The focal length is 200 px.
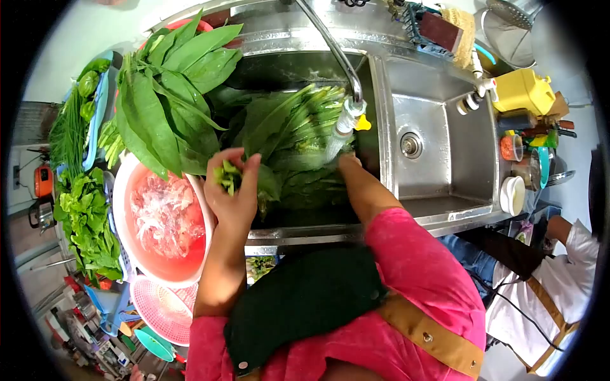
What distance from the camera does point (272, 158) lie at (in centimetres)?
63.8

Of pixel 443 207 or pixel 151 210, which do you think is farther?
pixel 443 207

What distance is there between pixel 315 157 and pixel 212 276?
19.95 inches

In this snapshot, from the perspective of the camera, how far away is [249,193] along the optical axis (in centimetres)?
23.7

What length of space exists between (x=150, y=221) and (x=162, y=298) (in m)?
0.461

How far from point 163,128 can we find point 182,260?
0.981ft

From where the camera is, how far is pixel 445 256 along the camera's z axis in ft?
0.622

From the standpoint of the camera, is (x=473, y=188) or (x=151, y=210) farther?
(x=473, y=188)

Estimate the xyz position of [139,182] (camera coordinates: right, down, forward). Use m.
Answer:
(-0.398, -0.026, 0.335)

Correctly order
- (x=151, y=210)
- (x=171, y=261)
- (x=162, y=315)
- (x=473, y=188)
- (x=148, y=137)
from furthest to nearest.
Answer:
(x=473, y=188)
(x=162, y=315)
(x=171, y=261)
(x=151, y=210)
(x=148, y=137)

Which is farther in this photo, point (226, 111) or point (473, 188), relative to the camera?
point (473, 188)

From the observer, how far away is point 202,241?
366 millimetres

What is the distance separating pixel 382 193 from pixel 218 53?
42.2 centimetres

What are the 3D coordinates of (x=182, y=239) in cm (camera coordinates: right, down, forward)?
(-28.0, 10.2, 36.5)

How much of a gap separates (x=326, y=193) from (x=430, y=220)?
354 millimetres

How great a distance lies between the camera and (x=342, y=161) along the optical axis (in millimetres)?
567

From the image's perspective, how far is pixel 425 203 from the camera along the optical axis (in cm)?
74.3

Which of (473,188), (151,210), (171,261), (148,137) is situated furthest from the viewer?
(473,188)

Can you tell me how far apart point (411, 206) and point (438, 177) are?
7.79 inches

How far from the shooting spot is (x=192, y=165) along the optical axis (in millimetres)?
273

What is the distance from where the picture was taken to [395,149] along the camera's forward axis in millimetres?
444

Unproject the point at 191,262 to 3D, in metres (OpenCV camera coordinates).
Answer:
(-0.264, 0.156, 0.369)

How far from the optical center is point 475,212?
0.471 metres
